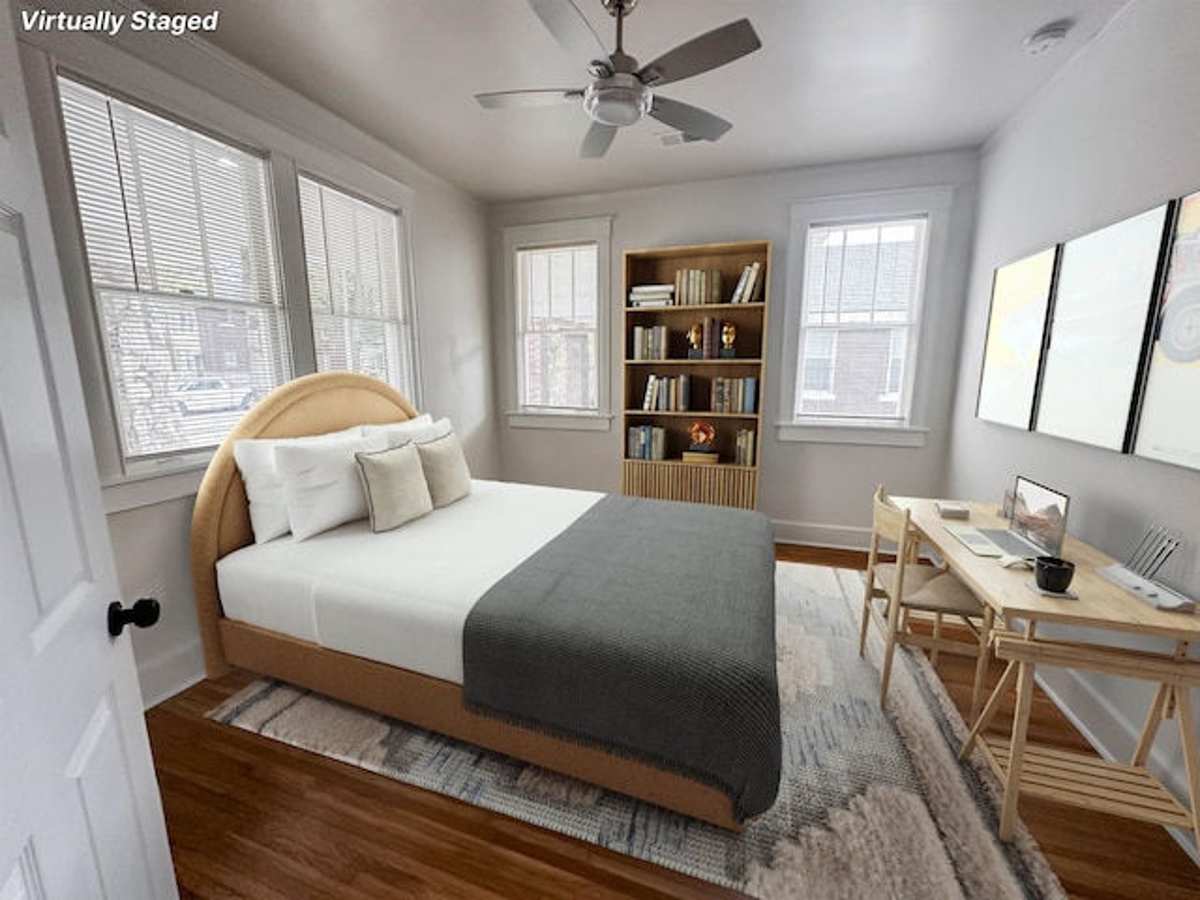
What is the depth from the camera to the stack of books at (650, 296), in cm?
356.4
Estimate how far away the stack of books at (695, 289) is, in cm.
349.2
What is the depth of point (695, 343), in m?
3.562
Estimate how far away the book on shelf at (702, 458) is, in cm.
365.8
